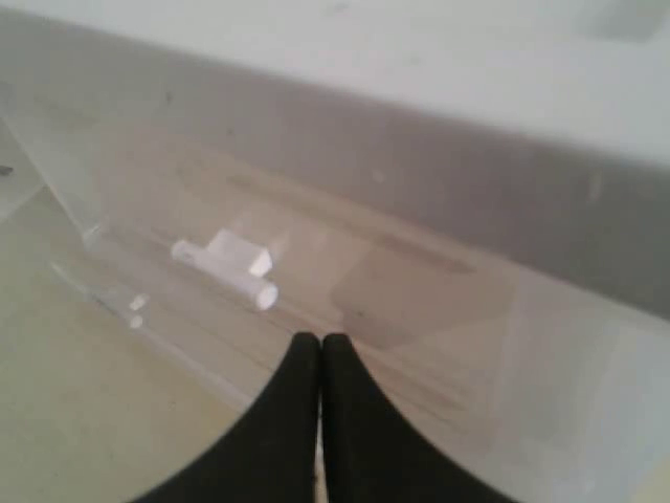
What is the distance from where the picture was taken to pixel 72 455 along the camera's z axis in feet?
0.945

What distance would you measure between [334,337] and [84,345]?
0.288 meters

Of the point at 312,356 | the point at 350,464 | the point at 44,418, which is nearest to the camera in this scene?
the point at 350,464

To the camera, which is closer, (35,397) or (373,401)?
(373,401)

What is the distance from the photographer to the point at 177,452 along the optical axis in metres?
0.281

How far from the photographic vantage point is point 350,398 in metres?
0.086

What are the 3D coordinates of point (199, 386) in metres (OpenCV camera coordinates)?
(-0.080, 0.093, 0.309)

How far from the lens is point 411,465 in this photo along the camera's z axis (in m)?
0.067

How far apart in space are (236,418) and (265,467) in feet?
0.796

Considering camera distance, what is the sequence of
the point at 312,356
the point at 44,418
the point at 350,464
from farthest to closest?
the point at 44,418
the point at 312,356
the point at 350,464

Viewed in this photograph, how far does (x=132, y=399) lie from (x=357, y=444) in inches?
10.85

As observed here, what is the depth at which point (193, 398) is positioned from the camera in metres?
0.304

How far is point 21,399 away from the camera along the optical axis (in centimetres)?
31.6

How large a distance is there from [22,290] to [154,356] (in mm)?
130

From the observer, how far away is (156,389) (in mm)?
312

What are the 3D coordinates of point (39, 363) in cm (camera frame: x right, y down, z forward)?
(-18.9, 8.5, 33.4)

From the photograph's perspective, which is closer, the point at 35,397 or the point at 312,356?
the point at 312,356

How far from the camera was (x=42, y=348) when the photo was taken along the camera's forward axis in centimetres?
34.2

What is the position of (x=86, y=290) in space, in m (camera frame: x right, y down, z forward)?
(-0.177, 0.043, 0.373)

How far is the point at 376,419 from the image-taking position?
0.262 ft

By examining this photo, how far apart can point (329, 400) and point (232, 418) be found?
224 mm

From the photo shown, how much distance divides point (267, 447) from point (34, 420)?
0.299 metres

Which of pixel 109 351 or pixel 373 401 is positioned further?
pixel 109 351
